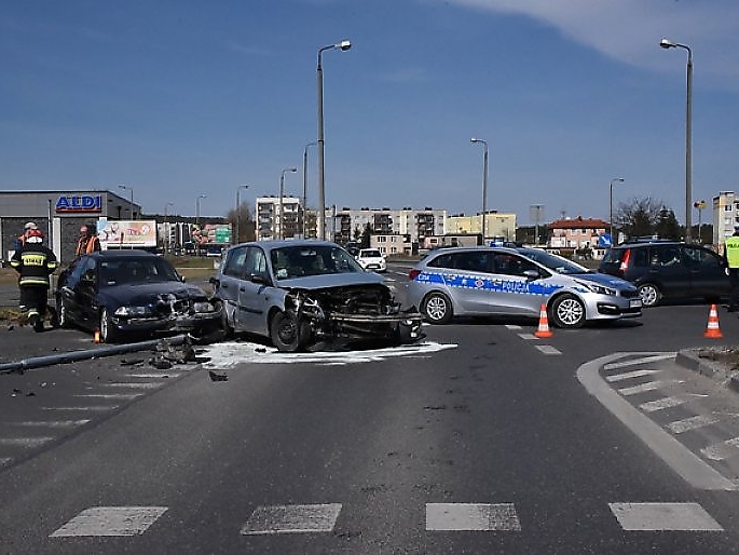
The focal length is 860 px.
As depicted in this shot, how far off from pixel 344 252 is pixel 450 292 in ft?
13.0

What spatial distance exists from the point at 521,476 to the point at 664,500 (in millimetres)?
998

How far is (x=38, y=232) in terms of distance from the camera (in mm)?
15910

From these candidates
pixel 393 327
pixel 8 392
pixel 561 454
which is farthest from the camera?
pixel 393 327

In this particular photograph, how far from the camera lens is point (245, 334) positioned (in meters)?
15.5

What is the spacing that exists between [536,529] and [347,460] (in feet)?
6.53

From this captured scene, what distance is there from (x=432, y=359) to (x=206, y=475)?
6360 mm

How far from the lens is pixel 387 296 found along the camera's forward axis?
1312 centimetres

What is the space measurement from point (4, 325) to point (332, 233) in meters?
19.3

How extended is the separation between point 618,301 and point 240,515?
12424mm

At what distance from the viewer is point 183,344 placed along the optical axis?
43.3ft

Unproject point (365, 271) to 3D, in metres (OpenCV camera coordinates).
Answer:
(-0.07, -0.10, 13.98)

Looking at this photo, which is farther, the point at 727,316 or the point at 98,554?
the point at 727,316

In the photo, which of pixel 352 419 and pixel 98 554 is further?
pixel 352 419

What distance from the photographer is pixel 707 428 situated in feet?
25.5

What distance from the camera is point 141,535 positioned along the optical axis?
16.4 feet

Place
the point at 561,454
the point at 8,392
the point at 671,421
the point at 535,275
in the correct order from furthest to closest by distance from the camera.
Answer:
1. the point at 535,275
2. the point at 8,392
3. the point at 671,421
4. the point at 561,454

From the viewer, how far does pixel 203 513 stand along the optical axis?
538cm

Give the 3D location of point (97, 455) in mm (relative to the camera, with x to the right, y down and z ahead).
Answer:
(-2189, 1429, 6922)

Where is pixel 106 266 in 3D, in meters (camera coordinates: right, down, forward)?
(-4.72, -0.20, 15.42)

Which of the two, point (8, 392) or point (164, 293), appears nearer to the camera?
point (8, 392)

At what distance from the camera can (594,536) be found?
193 inches

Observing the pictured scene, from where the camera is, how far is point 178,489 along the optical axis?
19.4ft
